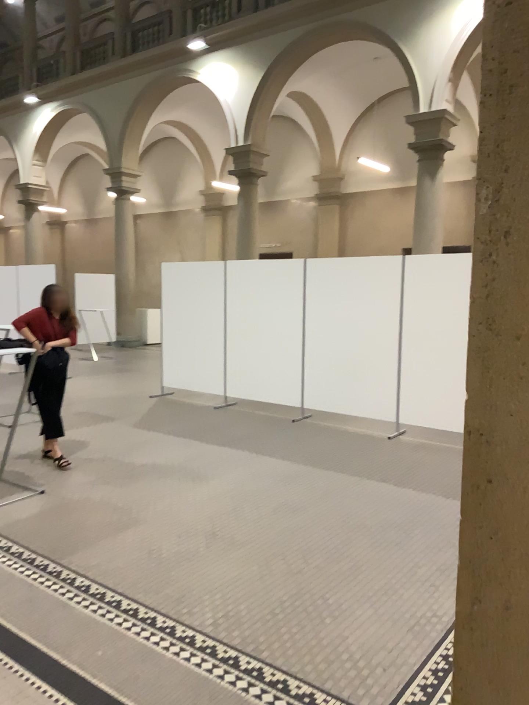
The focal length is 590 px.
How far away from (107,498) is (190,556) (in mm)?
1165

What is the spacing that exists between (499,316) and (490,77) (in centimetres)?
28

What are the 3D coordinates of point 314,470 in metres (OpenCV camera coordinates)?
(0.43, 1.07, 4.96)

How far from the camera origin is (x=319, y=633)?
2.65 m

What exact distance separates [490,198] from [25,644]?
267cm

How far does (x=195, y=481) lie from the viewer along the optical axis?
464 cm

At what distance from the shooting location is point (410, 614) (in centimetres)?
280

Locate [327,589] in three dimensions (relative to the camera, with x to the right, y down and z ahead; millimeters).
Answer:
(334, 1268, 3047)

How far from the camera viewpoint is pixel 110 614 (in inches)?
110

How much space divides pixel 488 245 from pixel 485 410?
0.66 ft

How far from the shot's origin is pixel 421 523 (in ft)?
12.8

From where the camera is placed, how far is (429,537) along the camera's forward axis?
3.69 metres

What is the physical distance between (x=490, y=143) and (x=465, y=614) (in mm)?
583

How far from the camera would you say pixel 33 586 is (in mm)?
3037

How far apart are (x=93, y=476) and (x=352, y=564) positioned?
7.83 feet

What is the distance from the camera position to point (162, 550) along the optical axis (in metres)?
3.46

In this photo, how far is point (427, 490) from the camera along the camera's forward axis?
453 cm

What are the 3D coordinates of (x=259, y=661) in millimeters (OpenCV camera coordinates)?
(-18, 1313, 2441)
